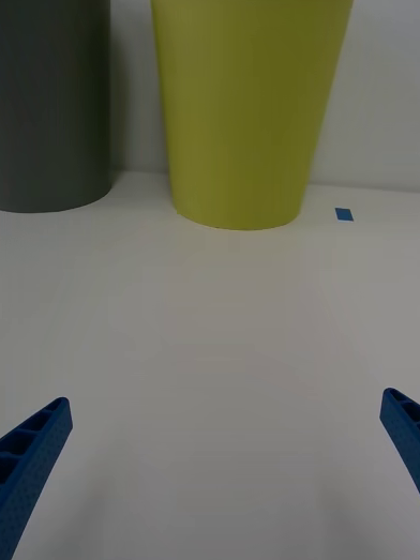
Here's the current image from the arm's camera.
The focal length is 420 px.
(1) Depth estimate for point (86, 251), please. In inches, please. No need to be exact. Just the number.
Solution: 16
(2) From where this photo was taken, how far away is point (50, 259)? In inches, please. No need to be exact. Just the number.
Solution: 15
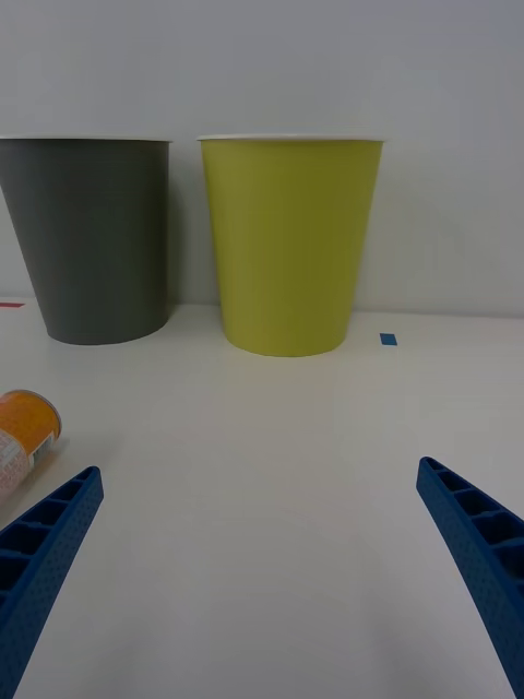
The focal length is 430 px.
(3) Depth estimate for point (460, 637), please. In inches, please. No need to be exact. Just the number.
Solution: 8
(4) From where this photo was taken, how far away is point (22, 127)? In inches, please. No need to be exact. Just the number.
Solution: 23
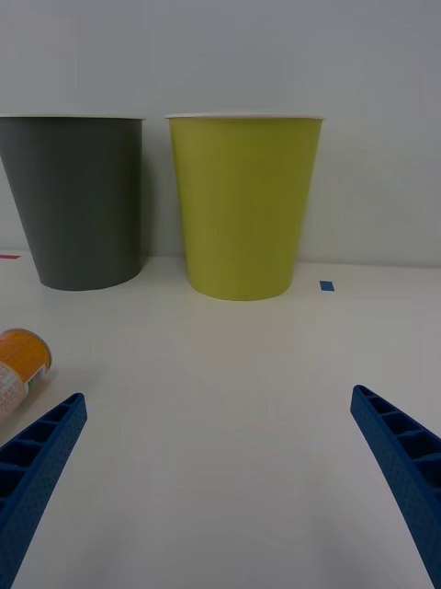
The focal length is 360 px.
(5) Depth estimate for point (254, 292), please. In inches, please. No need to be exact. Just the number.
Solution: 19
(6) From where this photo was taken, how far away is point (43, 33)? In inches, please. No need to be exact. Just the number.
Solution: 21
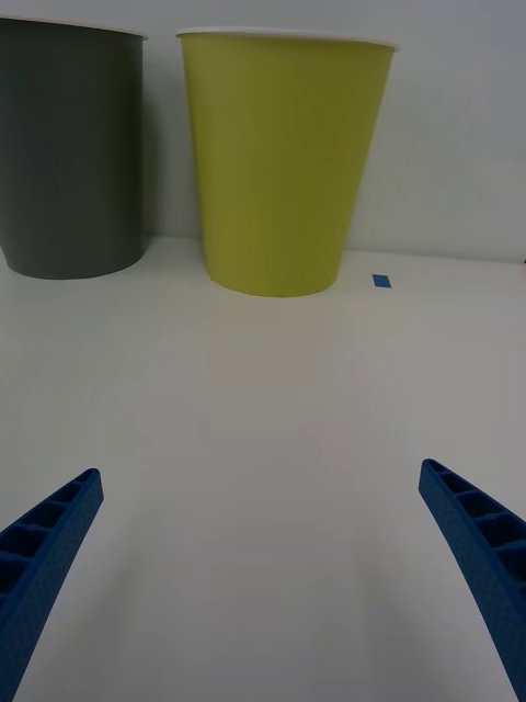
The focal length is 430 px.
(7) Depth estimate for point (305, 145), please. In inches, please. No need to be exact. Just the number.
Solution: 14
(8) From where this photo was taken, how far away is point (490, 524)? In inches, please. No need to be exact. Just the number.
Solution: 5
